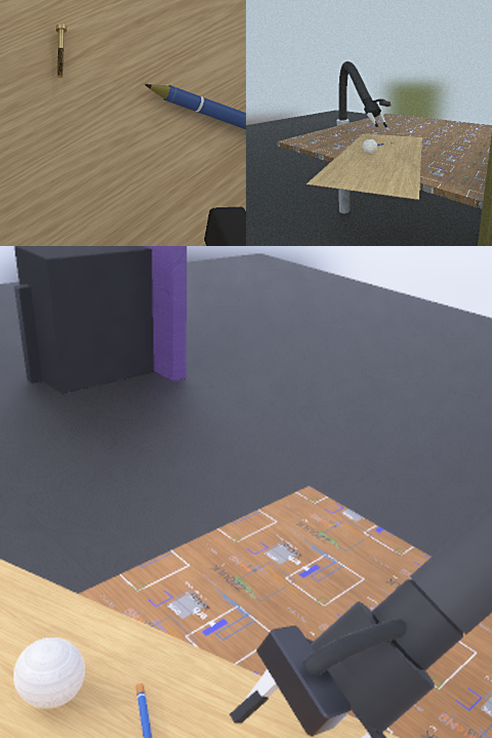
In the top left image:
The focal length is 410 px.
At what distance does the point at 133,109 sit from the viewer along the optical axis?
0.668 feet

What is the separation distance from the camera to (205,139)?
8.36 inches

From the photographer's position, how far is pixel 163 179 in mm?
200

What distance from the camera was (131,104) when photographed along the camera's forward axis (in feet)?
0.669

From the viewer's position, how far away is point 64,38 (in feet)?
0.659

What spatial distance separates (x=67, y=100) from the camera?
0.194 m

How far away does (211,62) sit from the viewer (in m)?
0.225
